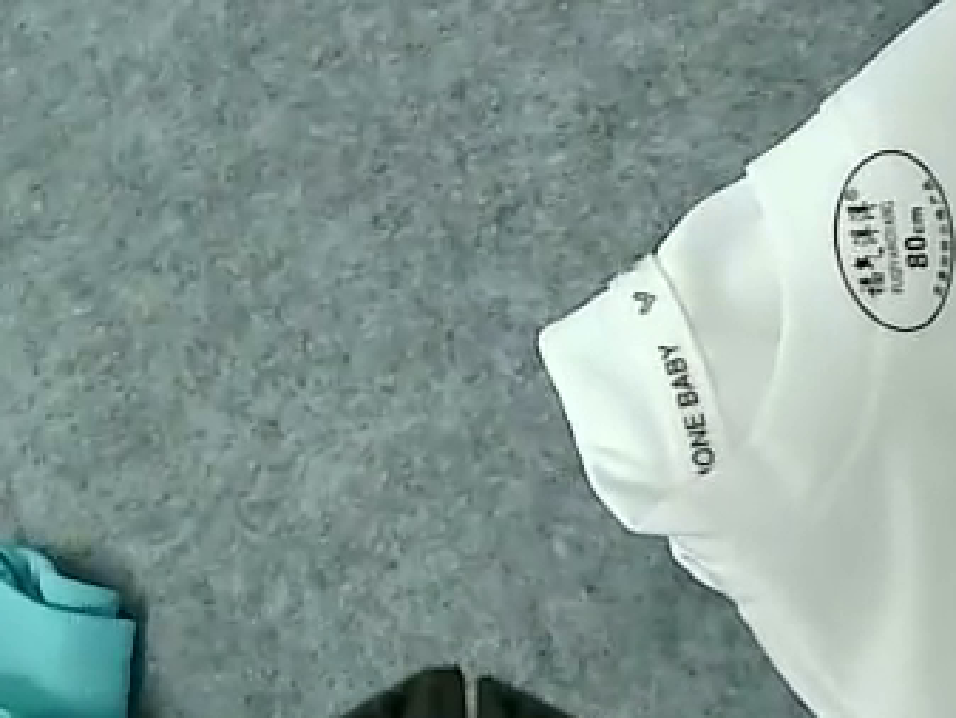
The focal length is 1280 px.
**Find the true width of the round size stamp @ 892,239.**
Around 20 millimeters across.

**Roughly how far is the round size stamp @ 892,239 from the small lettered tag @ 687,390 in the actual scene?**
roughly 45 millimeters

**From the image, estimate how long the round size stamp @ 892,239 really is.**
My estimate is 33 millimeters.

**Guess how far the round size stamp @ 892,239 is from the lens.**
227 millimeters from the camera.

